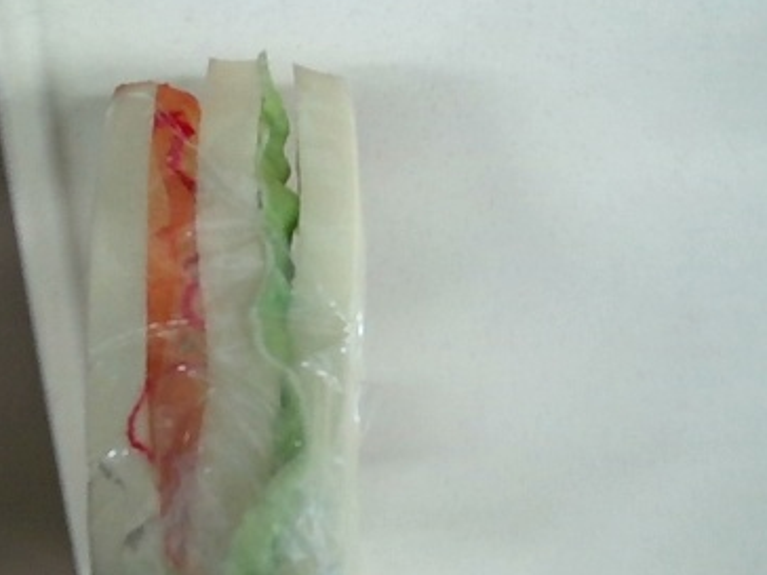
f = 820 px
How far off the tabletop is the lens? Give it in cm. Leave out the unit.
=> 22.7
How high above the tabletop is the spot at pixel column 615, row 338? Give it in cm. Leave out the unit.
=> 0.0
